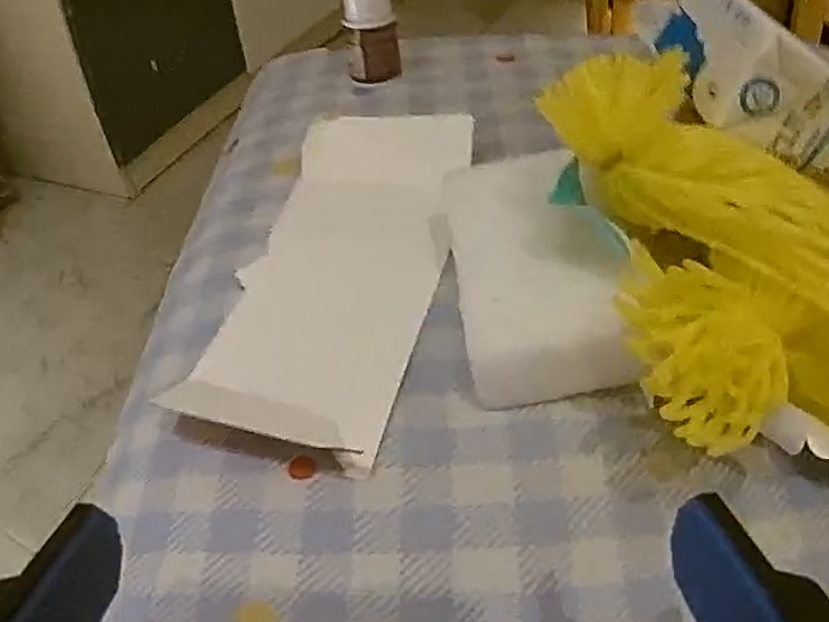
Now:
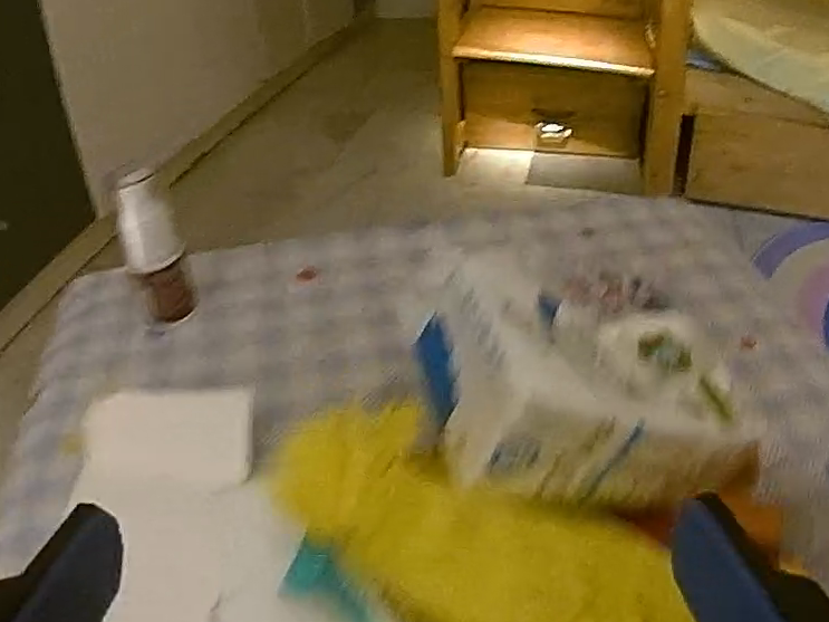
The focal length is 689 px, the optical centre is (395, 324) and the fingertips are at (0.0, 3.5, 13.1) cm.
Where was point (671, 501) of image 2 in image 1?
out of view
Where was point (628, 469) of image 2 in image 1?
out of view
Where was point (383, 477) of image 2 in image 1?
[651, 96]
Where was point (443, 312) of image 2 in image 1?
[683, 7]
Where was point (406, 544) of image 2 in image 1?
[673, 154]
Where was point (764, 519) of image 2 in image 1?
out of view
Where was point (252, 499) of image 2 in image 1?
[489, 176]
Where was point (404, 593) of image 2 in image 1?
[667, 202]
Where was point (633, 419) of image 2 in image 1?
out of view
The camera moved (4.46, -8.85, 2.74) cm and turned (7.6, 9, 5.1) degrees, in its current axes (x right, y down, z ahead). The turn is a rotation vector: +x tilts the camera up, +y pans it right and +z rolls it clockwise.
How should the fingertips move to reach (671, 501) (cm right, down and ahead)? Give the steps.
In image 1: out of view, so can't triangulate
Depth by eye: about 21.5 cm
Right of the camera: about 9.4 cm
Down from the camera: about 6.0 cm
Offset = (right, down, depth) - fingertips = (9.4, 6.0, 21.5) - (0.0, 3.5, 13.1) = (9.4, 2.5, 8.4) cm
Between the fingers? no
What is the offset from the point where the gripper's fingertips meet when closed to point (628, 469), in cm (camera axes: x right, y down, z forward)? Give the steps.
In image 1: out of view, so can't triangulate
Depth by eye: about 19.4 cm
Right of the camera: about 7.0 cm
Down from the camera: about 4.3 cm
Offset = (right, down, depth) - fingertips = (7.0, 4.3, 19.4) - (0.0, 3.5, 13.1) = (7.0, 0.8, 6.3) cm
Between the fingers? no
